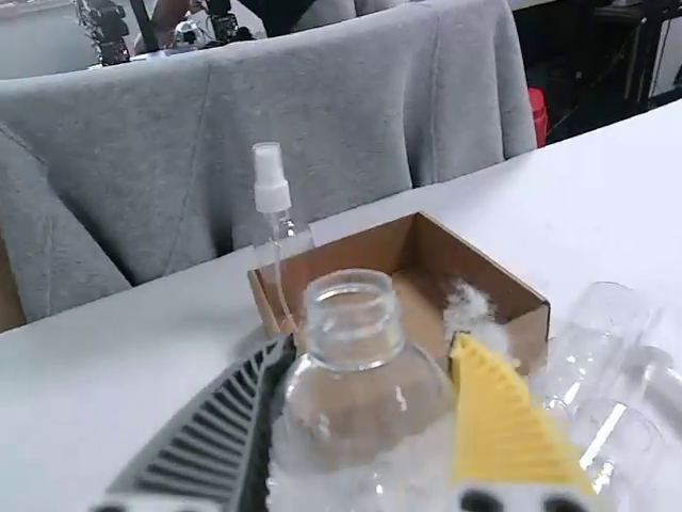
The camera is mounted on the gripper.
(1) What's the depth to the point at [665, 142]? (Unit: centimetres) Leave out the unit.
Solution: 56.0
(2) Find the distance between the point at [639, 478] and the point at [665, 142]. (Unit: centimetres) Leave out the unit.
Solution: 46.0
(3) Depth estimate for the point at [525, 422], please. (Unit: centimetres) Leave out the unit.
Solution: 8.8
(4) From where this photo was taken, how far away is the point at [356, 366]? (Unit: centimetres) Leave out the unit.
Solution: 10.0
(5) Which object has the greater depth, the point at [639, 478] or the point at [644, 191]?
Solution: point at [644, 191]
(6) the depth at the point at [274, 218]? (Unit: centimetres) Leave out the unit.
Solution: 30.5
